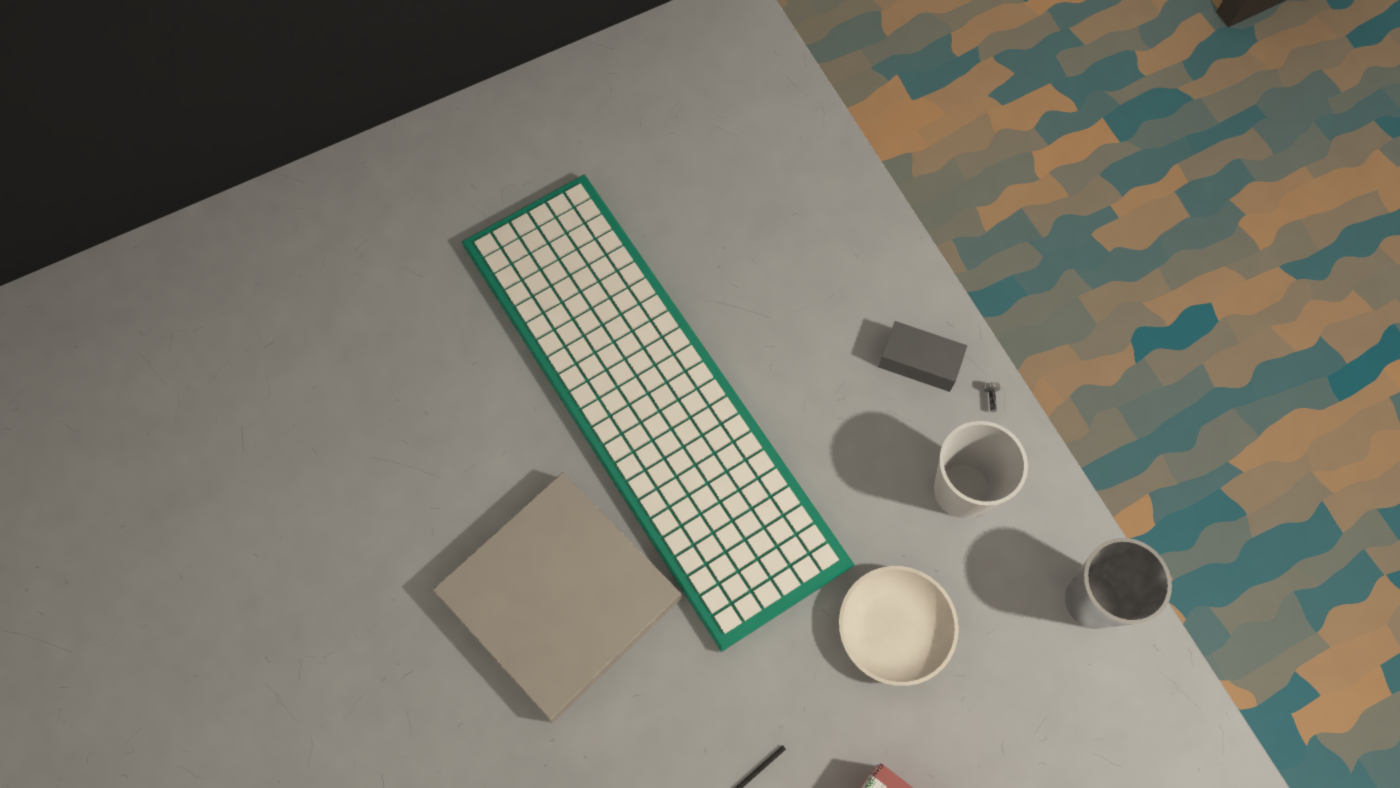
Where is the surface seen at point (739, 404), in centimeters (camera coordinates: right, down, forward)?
(3.4, 0.9, 102.8)

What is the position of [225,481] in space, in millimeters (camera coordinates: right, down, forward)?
(-404, 74, 1019)

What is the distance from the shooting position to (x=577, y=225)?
42.74 inches

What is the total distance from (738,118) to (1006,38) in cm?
104.4

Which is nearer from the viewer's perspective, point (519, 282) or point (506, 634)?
point (506, 634)

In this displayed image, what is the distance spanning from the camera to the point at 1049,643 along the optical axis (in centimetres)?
97.2

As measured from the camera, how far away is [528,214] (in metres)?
1.09

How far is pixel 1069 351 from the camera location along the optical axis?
5.951ft

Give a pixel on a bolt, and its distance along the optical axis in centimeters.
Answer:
[992,394], 103.6 centimeters

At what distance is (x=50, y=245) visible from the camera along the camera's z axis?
1.07 metres

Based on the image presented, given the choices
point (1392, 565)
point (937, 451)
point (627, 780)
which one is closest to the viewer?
point (627, 780)

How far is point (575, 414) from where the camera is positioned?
1.02 metres

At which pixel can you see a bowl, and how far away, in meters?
[898, 625], 0.973 meters

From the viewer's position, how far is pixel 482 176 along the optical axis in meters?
1.12

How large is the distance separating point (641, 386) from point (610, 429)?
48 millimetres

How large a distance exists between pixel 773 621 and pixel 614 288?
322mm

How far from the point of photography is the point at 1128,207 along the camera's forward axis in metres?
1.90

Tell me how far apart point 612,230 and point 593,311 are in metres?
0.08

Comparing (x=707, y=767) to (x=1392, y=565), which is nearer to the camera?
(x=707, y=767)
